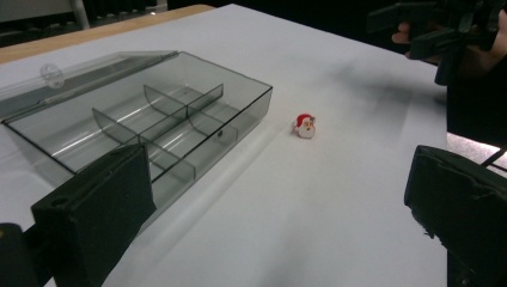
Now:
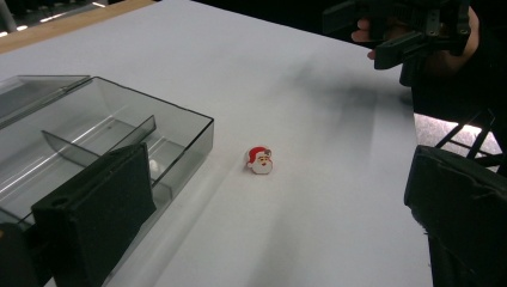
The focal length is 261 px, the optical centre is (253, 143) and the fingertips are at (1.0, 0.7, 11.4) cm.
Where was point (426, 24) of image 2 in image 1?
[459, 23]
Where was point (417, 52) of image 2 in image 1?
[450, 45]
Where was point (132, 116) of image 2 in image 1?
[204, 85]
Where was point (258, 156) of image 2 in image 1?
[304, 121]
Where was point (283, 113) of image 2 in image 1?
[325, 98]
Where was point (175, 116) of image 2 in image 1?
[240, 84]
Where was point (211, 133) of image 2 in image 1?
[268, 98]
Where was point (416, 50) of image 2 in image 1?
[449, 44]
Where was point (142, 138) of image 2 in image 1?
[208, 103]
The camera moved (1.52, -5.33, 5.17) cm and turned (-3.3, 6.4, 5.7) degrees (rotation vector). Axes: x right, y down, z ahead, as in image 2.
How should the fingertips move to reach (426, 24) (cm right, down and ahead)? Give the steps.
Same point in image 1: (459, 23)
Lens distortion: small
Corrected for the turn = (459, 23) rotated by (3.3, -6.4, -5.7) degrees = (408, -4)
Parallax in y = -4 - 24 = -28 px
Pixels from centre = -4 - 143 = -147 px
Depth = (focal length * move down - pixels from centre * move ahead) / parallax = (261 * (-5.33) - (-147) * 5.17) / (-28) = (-1391.13 - (-759.99)) / (-28) = -631.14 / (-28) = 22.5 cm
Right of the camera ~ 15.1 cm
Down from the camera ~ -10.4 cm
Offset = (right, down, depth) - fingertips = (15.1, -10.4, 22.5) - (1.0, 0.7, 11.4) = (14.1, -11.1, 11.1) cm
Between the fingers? no
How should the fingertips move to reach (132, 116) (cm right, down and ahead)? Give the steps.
Same point in image 1: (204, 85)
Lens distortion: small
Corrected for the turn = (204, 85) rotated by (3.3, -6.4, -5.7) degrees = (166, 74)
Parallax in y = 74 - 116 = -42 px
Pixels from centre = 74 - 143 = -69 px
Depth = (focal length * move down - pixels from centre * move ahead) / parallax = (261 * (-5.33) - (-69) * 5.17) / (-42) = (-1391.13 - (-356.73)) / (-42) = -1034.4 / (-42) = 24.6 cm
Right of the camera ~ -11.5 cm
Down from the camera ~ -2.6 cm
Offset = (right, down, depth) - fingertips = (-11.5, -2.6, 24.6) - (1.0, 0.7, 11.4) = (-12.5, -3.3, 13.2) cm
Between the fingers? no
